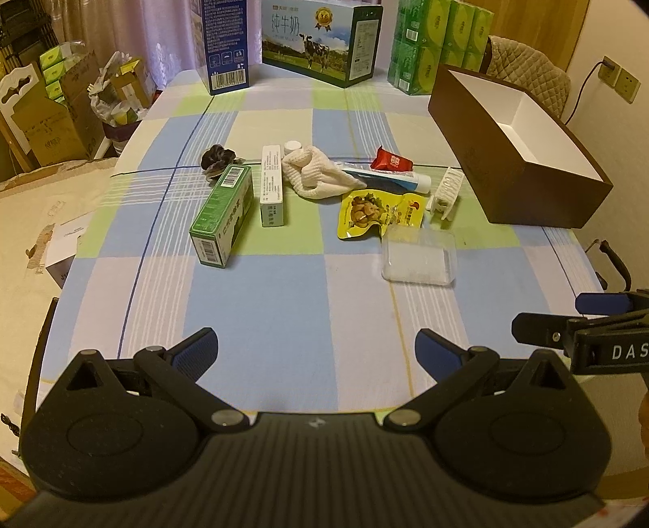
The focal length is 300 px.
Query: Which is closer to the camera if you compare the surface at (521, 292) and the surface at (114, 88)? Answer in a sentence.
Result: I'd say the surface at (521, 292).
Query: Tell me the distance from the viewpoint to the surface at (240, 176). (in inches) Tell me briefly.
Result: Somewhere near 13.4 inches.
Query: How far do you reckon the surface at (240, 176) is from the surface at (460, 379) (inches)? Tell me briefly.
Result: Estimated: 12.7 inches.
Query: What distance is the surface at (232, 249) from the camera at (inches)? Answer in a sentence.
Result: The surface at (232, 249) sits about 13.6 inches away.
Query: Is the surface at (273, 159) nearer than 40 inches to the camera or not? (yes/no)
Result: yes
